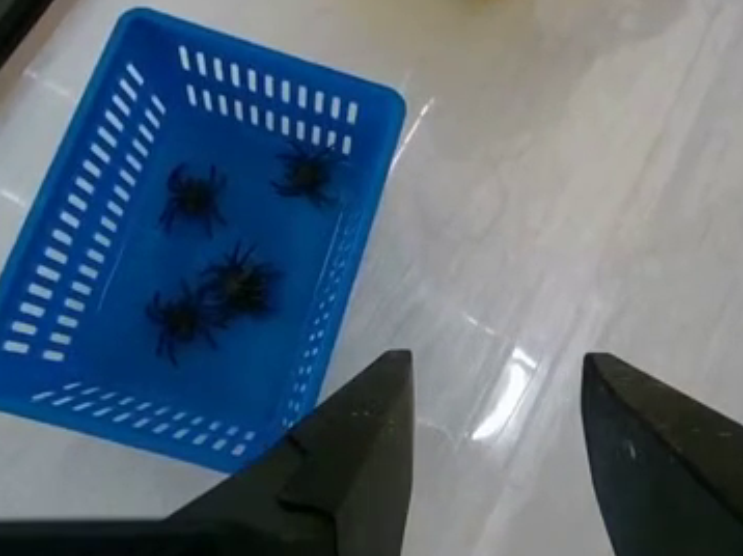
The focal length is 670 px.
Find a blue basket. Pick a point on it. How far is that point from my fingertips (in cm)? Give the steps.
Where the fingertips would meet: at (501, 381), depth: about 11.0 cm
Blue basket: at (81, 214), depth: about 25.5 cm
Ahead = object depth - fingertip depth = 25.5 - 11.0 = 14.5 cm
Right of the fingertips: about -14.6 cm
Down from the fingertips: about -3.8 cm
Straight-line distance = sqrt(ahead^2 + right^2 + down^2) = sqrt(14.5^2 + (-14.6)^2 + (-3.8)^2) = 20.9 cm
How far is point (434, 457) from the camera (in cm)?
29.3
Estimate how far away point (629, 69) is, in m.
0.35
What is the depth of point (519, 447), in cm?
30.0
